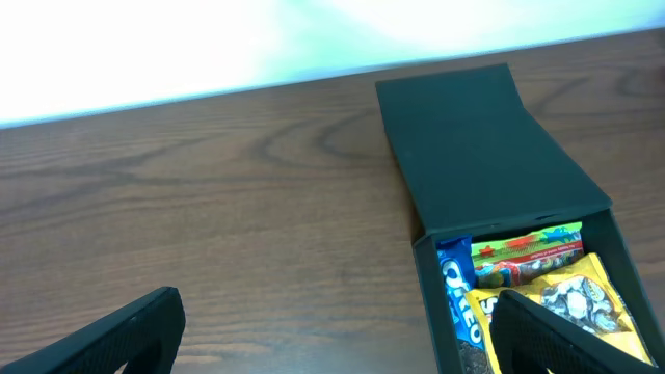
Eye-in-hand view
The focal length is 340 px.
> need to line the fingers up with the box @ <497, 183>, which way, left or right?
right
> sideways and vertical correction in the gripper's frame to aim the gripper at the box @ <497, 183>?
18.4 cm right, then 9.2 cm down
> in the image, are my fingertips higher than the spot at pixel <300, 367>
yes
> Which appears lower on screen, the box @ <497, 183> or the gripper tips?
the gripper tips
